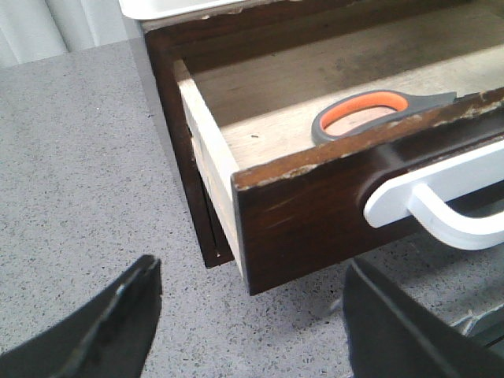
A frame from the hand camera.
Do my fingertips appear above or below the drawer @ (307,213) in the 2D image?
below
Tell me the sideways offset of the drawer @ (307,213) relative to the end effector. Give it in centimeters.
right 2.3
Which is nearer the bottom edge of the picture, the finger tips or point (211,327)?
point (211,327)
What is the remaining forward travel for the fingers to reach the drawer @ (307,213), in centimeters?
4.2
